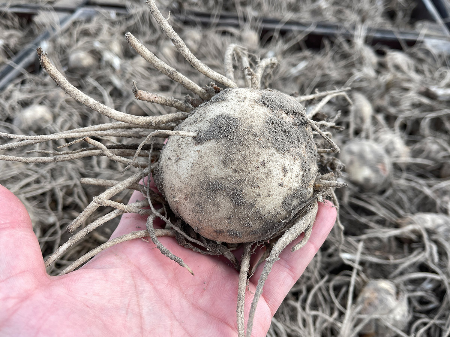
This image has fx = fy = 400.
What's the camera's distance to the brown dried root at <114, 243> (cm)? A rough figure will do.
~19 cm
